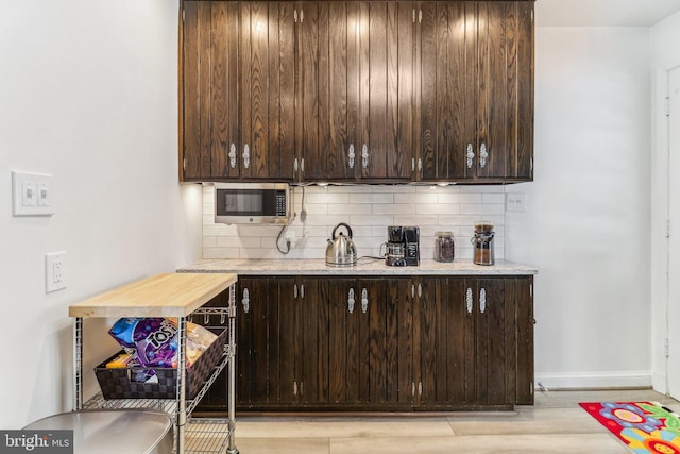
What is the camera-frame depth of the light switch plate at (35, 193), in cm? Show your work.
Edges: (32, 172), (32, 216)
Actual size across the view ≈ 13.8 cm
Apparent size = 216 − 172 = 44 px
Focal length ≈ 380 px
Depth = focal length × actual size ÷ apparent size = 380 × 13.8 ÷ 44 = 119.2 cm
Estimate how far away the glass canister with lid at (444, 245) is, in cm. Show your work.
Edges: (444, 231), (444, 262)
Actual size across the view ≈ 22.2 cm
Apparent size = 262 − 231 = 31 px
Depth = focal length × actual size ÷ apparent size = 380 × 22.2 ÷ 31 = 272.1 cm
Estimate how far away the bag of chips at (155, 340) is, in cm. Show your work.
Edges: (110, 336), (217, 336)
Actual size across the view ≈ 38.8 cm
Apparent size = 217 − 110 = 107 px
Depth = focal length × actual size ÷ apparent size = 380 × 38.8 ÷ 107 = 137.8 cm
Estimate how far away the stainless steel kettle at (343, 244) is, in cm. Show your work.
Edges: (341, 222), (341, 266)
Actual size across the view ≈ 28.5 cm
Apparent size = 266 − 222 = 44 px
Depth = focal length × actual size ÷ apparent size = 380 × 28.5 ÷ 44 = 246.1 cm
